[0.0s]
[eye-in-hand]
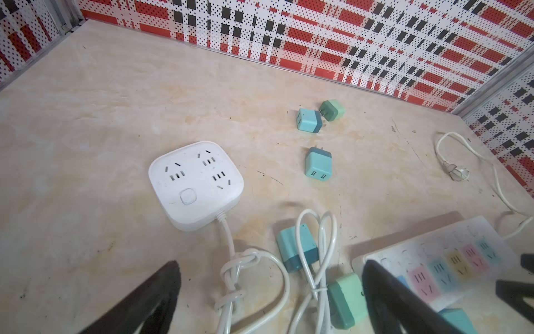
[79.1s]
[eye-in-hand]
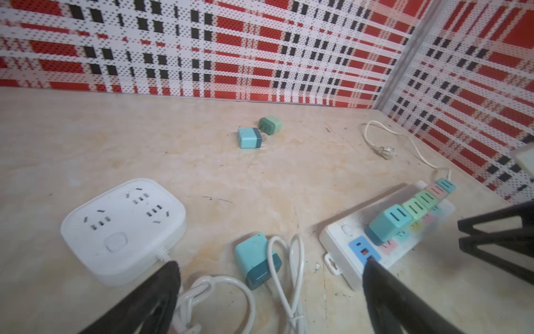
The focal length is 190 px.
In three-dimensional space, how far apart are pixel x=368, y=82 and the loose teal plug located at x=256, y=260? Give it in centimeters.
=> 80.3 centimeters
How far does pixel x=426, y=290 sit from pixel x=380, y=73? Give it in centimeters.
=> 74.1 centimeters
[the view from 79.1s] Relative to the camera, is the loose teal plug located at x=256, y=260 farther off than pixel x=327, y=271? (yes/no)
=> No
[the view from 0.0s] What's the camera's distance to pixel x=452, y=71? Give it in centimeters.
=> 60.6 centimeters
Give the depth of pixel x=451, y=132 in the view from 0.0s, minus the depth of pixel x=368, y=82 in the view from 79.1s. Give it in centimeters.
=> -21.1 centimeters
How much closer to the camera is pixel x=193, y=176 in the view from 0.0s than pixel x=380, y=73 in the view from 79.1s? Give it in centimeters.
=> 51.8 centimeters
